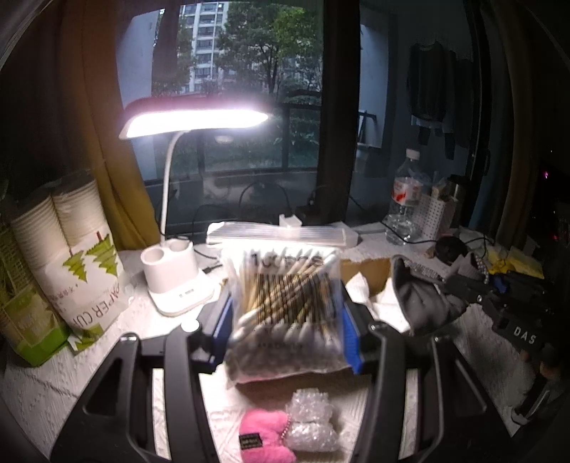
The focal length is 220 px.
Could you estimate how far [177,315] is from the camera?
27.9cm

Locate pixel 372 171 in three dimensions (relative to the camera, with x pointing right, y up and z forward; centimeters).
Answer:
(95.0, 61.4, 212.2)

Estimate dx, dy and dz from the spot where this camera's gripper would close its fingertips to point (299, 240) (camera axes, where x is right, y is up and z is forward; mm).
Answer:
(10, 28, 1)

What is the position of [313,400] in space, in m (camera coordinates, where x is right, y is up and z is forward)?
(0.028, -0.161, 0.158)

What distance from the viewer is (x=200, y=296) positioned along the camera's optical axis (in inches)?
12.16

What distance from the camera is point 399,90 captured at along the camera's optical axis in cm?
152.8

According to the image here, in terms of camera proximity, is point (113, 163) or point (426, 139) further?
point (426, 139)

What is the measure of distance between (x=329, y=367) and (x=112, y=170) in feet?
1.361

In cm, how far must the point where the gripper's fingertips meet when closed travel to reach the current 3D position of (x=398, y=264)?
11.2

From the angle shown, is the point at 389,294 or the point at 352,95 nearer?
the point at 389,294

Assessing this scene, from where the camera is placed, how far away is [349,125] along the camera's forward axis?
1.526 feet

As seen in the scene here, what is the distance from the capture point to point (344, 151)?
49.5 centimetres

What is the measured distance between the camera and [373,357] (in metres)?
0.065

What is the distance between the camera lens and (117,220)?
331 millimetres

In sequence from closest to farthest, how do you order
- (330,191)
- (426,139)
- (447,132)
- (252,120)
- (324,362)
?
(324,362) → (252,120) → (330,191) → (447,132) → (426,139)

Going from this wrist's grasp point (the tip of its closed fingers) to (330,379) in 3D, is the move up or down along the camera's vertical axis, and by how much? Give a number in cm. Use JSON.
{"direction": "down", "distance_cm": 14.1}

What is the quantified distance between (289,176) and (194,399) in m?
0.545

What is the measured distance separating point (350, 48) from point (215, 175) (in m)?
0.455

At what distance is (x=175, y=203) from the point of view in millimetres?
474

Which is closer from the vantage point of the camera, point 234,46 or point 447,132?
point 234,46

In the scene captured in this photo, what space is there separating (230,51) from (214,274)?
48.1cm

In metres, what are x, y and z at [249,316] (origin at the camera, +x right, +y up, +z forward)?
(-0.014, -0.036, 0.085)

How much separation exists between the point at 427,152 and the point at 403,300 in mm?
1901

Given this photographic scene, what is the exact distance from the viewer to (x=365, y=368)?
0.064m

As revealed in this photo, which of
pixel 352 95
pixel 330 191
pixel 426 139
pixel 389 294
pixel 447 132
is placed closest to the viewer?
pixel 389 294

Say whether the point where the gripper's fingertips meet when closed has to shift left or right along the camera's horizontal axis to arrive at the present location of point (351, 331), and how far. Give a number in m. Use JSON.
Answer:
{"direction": "right", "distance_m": 0.028}

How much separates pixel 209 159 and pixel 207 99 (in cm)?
35.5
